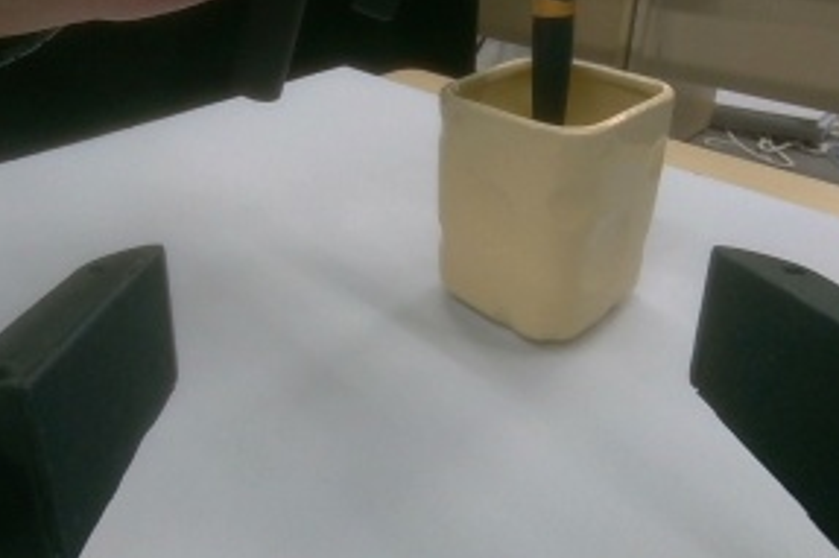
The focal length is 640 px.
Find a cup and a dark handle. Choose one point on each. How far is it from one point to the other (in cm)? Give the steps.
Cup: at (551, 194), depth ≈ 25.2 cm
Dark handle: at (551, 65), depth ≈ 27.0 cm
Gap in the image plane ≈ 5.6 cm
Depth gap = 27.0 − 25.2 = 1.8 cm
Straight-line distance = √(gap in the image plane² + depth gap²) = √(5.6² + 1.8²) = 5.9 cm
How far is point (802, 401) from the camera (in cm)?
7.7
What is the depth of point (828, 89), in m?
1.398
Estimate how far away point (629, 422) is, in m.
0.254
